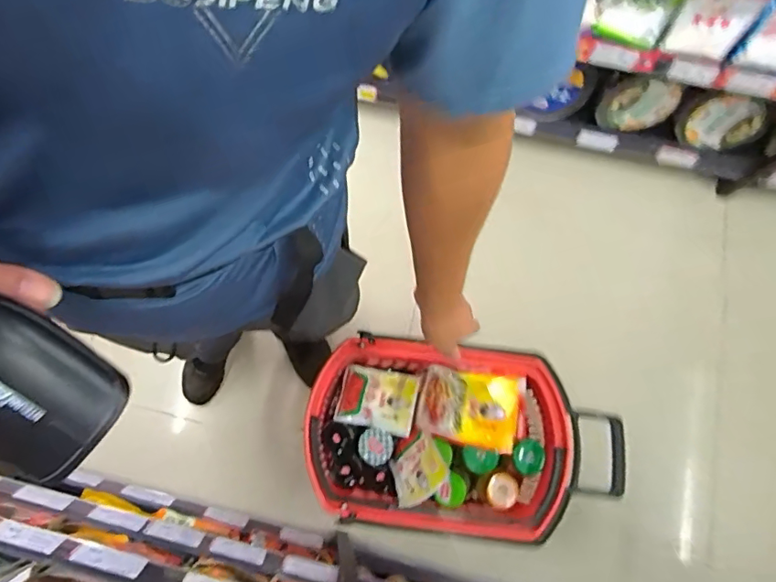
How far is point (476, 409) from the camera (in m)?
0.82
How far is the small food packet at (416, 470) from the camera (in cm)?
92.3
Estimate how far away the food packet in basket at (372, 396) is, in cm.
99.8
